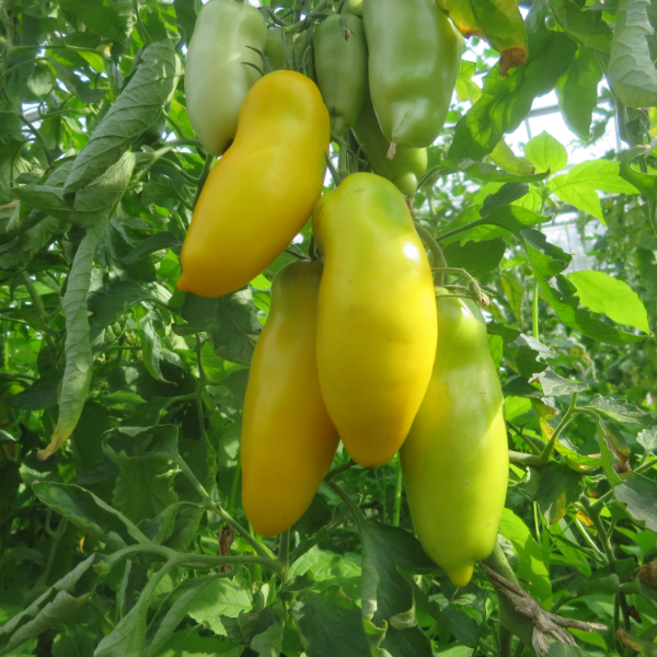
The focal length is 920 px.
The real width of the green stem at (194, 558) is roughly 0.6cm.
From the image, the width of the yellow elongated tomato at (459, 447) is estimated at 4.1cm.
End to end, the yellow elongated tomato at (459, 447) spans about 11.1cm.
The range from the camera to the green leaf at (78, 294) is 37.8cm.
